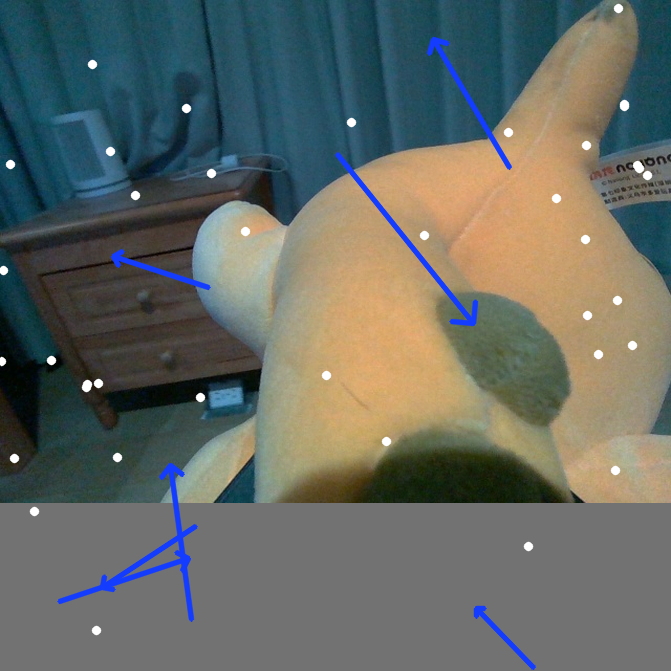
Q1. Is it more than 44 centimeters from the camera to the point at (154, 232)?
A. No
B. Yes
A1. B

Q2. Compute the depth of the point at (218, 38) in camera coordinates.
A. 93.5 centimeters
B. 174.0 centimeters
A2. A

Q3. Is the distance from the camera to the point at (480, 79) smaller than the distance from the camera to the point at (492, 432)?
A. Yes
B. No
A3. B

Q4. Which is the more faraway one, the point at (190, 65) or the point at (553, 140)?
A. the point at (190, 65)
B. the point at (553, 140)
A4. A

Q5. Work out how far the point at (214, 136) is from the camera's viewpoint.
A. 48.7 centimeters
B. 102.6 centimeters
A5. B

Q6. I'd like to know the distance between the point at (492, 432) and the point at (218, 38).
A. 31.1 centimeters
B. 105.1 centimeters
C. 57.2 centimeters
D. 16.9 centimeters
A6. B

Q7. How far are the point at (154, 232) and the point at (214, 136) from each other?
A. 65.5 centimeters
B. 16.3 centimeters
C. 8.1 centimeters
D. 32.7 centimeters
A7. D

